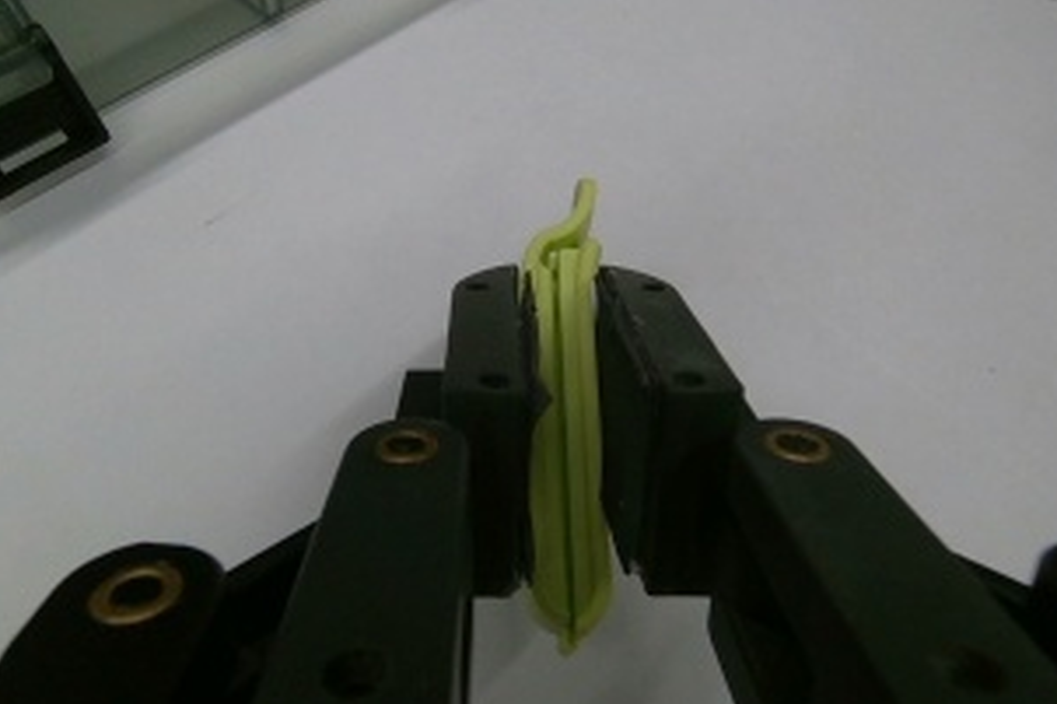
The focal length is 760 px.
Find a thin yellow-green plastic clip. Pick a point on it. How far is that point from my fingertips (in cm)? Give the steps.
Where the fingertips would meet: pixel (572, 383), depth ~ 11.4 cm
Thin yellow-green plastic clip: pixel (565, 422), depth ~ 9.4 cm
Forward = object depth - fingertip depth = 9.4 - 11.4 = -2.0 cm
Right of the fingertips ~ -0.3 cm
Down from the fingertips ~ 0.3 cm
Straight-line distance = sqrt(forward**2 + right**2 + down**2) = sqrt((-2.0)**2 + (-0.3)**2 + 0.3**2) = 2.0 cm
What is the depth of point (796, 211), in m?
0.149
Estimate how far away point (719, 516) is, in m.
0.079
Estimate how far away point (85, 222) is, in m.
0.143
